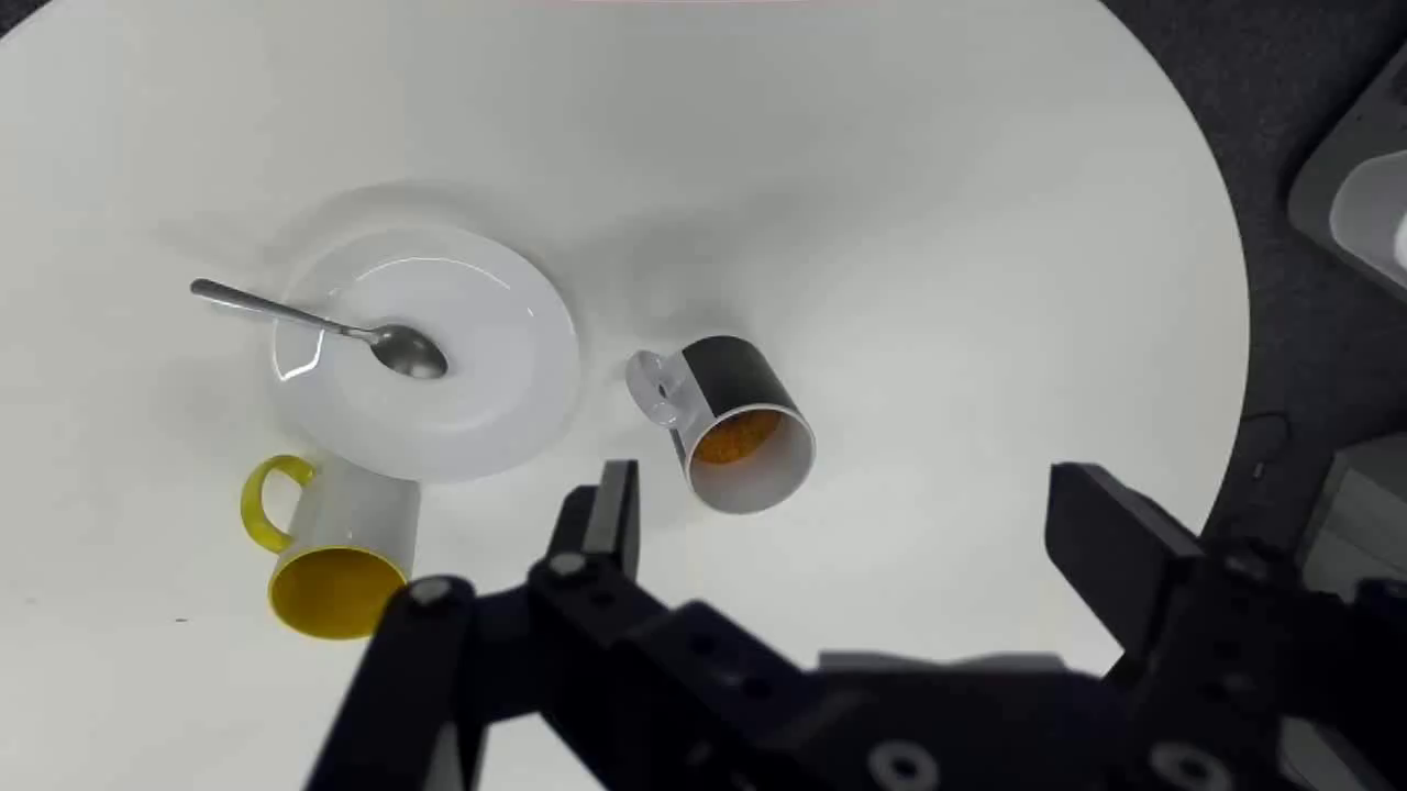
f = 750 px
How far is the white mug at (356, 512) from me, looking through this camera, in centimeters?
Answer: I'd say 48.3 centimeters.
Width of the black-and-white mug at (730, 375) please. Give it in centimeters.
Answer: Around 8.2 centimeters across.
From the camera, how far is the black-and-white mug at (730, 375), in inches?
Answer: It's 19.5 inches away.
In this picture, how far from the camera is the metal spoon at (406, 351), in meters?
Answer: I'd estimate 0.488 meters.
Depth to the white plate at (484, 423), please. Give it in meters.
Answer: Depth: 0.537 meters.
